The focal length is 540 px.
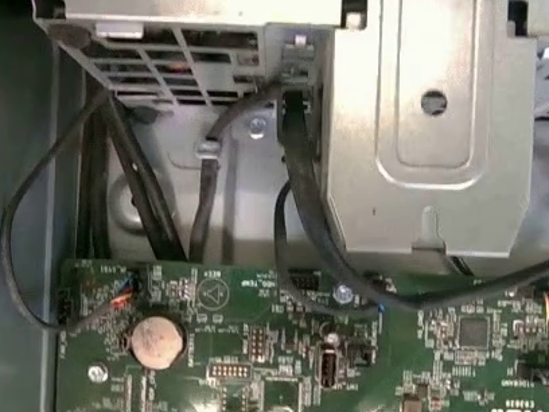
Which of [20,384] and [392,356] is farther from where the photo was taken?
[392,356]

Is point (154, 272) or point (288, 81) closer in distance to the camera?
point (288, 81)

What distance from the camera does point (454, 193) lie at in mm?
127

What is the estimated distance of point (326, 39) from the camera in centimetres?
13.5

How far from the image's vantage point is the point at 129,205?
0.222 meters

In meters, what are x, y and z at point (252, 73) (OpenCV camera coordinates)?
(-0.007, -0.041, 0.170)

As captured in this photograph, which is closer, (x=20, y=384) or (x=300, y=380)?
(x=20, y=384)

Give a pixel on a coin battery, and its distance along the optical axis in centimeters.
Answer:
[158,342], 19.8 centimeters

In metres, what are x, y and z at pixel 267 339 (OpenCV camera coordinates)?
(-0.003, 0.052, 0.205)

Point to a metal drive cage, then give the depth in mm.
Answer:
(432, 89), 128 mm

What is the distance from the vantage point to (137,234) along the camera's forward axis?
223 mm

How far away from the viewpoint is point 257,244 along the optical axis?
22.1 cm

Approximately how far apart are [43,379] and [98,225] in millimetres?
64

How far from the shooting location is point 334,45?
0.129 m

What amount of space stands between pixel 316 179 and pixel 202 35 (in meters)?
0.048

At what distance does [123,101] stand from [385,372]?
14.8 cm

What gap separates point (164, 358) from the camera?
0.198 meters

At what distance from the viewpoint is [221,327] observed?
0.674ft

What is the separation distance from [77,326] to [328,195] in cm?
11.4
